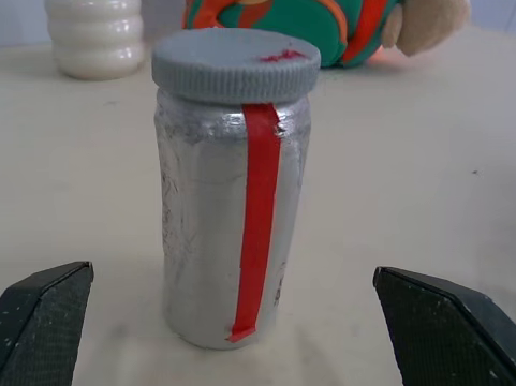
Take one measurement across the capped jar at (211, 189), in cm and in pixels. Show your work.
True span ≈ 4.5 cm
Edges: (161, 189), (300, 189)
Span in the image = 300 − 161 = 139 px
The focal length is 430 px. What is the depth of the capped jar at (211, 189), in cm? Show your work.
Distance = focal length × true span ÷ span in the image = 430 × 4.5 ÷ 139 = 13.9 cm
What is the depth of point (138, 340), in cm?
16.7
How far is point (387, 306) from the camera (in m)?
0.10
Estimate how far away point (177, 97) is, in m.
0.12
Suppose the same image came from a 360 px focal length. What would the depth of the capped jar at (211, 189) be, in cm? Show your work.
Distance = focal length × true span ÷ span in the image = 360 × 4.5 ÷ 139 = 11.7 cm
